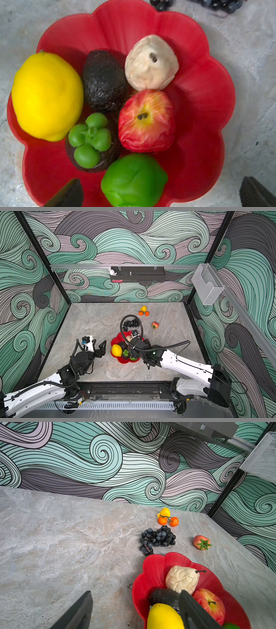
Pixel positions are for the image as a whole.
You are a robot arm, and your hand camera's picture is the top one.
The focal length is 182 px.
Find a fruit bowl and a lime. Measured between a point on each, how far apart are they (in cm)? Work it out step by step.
Fruit bowl: pixel (203, 92), depth ~ 24.4 cm
Lime: pixel (133, 182), depth ~ 17.2 cm
Gap in the image plane ~ 11.3 cm
Depth gap = 24.4 - 17.2 = 7.2 cm
Total distance = sqrt(gap in the image plane**2 + depth gap**2) = sqrt(11.3**2 + 7.2**2) = 13.4 cm
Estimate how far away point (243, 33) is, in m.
0.30
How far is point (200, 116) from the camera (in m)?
0.24
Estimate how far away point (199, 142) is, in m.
0.22
